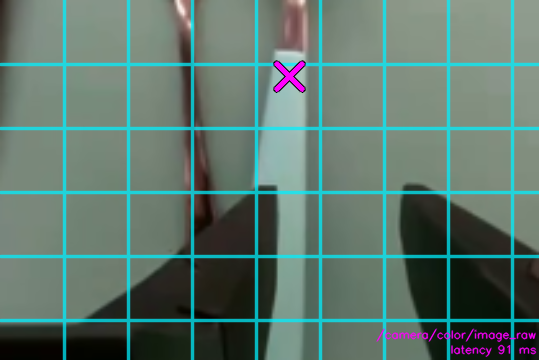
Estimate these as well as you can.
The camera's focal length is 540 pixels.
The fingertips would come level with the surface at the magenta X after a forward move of 6 centimetres.
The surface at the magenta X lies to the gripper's left.
